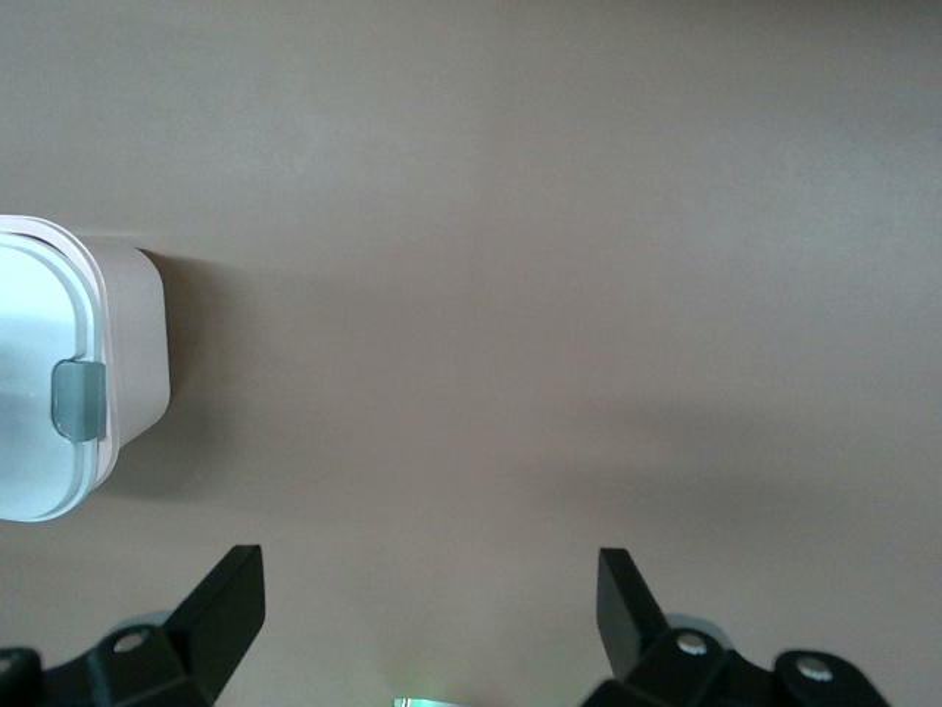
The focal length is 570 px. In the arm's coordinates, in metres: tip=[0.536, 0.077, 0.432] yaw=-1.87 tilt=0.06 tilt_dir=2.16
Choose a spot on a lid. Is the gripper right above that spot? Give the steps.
Lid: at (53, 405)
Where the gripper would land: (476, 344)
Error right in the picture ≈ -0.331 m
Error up in the picture ≈ -0.025 m
Picture right, in the arm's axes = (cos(yaw), sin(yaw)) = (cos(-1.87), sin(-1.87)) = (-0.295, -0.956)
Picture up, in the arm's axes = (-sin(yaw), cos(yaw)) = (0.956, -0.295)
Move = error right · picture right + error up · picture up = -0.331 · (-0.295, -0.956) + (-0.025) · (0.956, -0.295) = (0.074, 0.324) m
Target = tip + move = (0.536, 0.077) + (0.074, 0.324) = (0.610, 0.401) m
Distance to move = √(0.074² + 0.324²) = 0.332 m
Lined up (within 0.02 m)? 0.332 ≥ 0.02, so no
